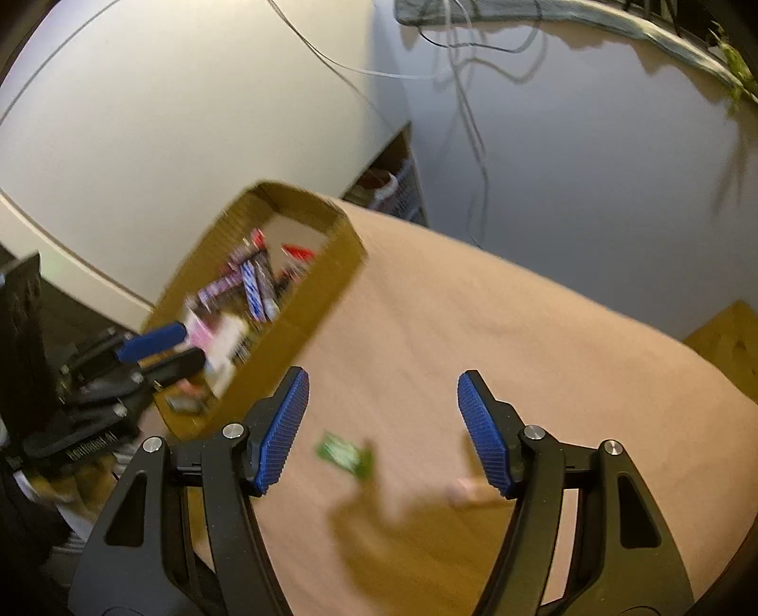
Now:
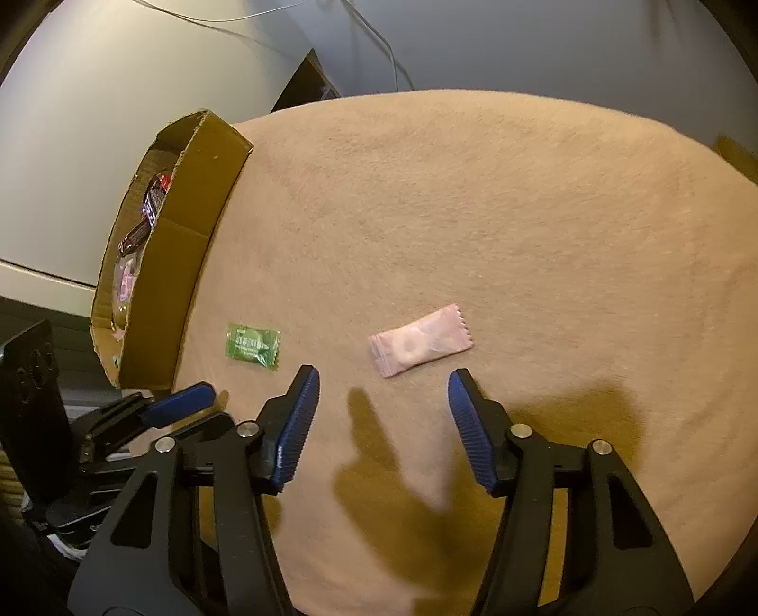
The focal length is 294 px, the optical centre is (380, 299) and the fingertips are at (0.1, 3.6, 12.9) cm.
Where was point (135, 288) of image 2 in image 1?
[236, 370]
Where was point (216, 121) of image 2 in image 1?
[350, 229]
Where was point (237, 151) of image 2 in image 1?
[353, 259]
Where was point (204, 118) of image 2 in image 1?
[342, 225]
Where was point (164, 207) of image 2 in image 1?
[287, 308]
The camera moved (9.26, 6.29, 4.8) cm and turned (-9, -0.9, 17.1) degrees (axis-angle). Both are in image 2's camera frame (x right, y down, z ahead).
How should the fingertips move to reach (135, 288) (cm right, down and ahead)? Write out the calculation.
Same point in image 1: (236, 370)
Lens distortion: too large to triangulate
Estimated depth: about 16.1 cm
Right of the camera: about -18.2 cm
Down from the camera: about -0.8 cm
Offset = (right, down, depth) - fingertips = (-18.2, -0.8, 16.1) - (0.1, 3.6, 12.9) = (-18.3, -4.4, 3.2) cm
Between the fingers? no
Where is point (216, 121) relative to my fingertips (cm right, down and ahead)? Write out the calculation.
Same point in image 1: (350, 229)
Lens distortion: too large to triangulate
Estimated depth: about 18.2 cm
Right of the camera: about -13.6 cm
Down from the camera: about -14.8 cm
Offset = (right, down, depth) - fingertips = (-13.6, -14.8, 18.2) - (0.1, 3.6, 12.9) = (-13.7, -18.4, 5.3) cm
Between the fingers? no
